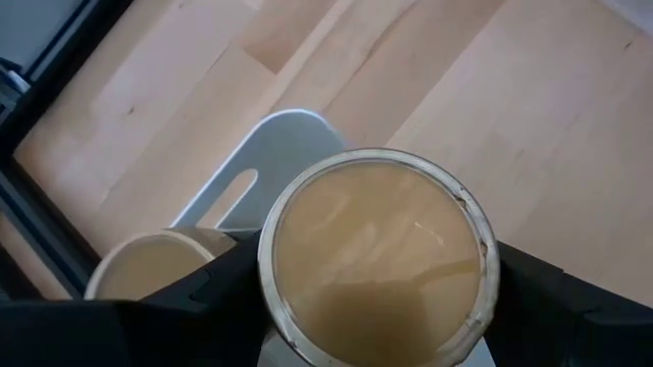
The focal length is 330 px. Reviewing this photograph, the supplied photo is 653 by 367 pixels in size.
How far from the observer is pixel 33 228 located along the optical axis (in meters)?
0.247

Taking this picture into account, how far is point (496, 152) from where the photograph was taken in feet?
0.673

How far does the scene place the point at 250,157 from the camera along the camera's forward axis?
153 mm

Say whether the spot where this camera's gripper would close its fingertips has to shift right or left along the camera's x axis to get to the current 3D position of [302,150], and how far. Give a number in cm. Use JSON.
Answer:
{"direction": "left", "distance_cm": 2.3}

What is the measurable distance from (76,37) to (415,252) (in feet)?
1.047

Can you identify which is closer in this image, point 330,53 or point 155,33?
point 330,53

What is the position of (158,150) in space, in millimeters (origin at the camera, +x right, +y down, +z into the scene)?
(-131, -28, 252)

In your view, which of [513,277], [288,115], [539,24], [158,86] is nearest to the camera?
[513,277]

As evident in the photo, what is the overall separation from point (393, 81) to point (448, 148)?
5.8 cm

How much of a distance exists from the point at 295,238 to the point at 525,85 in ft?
0.644

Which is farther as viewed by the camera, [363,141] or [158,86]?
[158,86]

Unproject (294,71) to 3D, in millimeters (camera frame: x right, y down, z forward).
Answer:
(-25, -83, 238)

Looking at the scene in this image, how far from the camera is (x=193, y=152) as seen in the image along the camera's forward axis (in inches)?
9.71

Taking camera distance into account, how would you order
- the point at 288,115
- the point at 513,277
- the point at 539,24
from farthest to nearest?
the point at 539,24 > the point at 288,115 > the point at 513,277

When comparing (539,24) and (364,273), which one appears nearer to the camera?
(364,273)

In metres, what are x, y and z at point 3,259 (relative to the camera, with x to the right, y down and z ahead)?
(-0.259, 0.058, 0.260)

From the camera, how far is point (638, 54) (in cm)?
19.6

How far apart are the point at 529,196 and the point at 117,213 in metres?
0.291

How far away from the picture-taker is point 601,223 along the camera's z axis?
19.0 cm

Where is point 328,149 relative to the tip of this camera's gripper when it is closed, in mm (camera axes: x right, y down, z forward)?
(-11, -37, 46)

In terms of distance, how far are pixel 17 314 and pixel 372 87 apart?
0.708 ft

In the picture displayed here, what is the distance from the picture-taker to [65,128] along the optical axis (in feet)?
0.894

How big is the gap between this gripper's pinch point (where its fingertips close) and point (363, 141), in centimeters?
12.4

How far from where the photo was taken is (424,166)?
0.293 ft

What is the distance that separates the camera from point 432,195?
0.283 feet

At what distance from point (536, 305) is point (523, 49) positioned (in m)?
0.198

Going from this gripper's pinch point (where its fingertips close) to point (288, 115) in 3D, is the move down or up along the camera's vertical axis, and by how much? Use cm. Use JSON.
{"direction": "up", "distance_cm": 5.0}
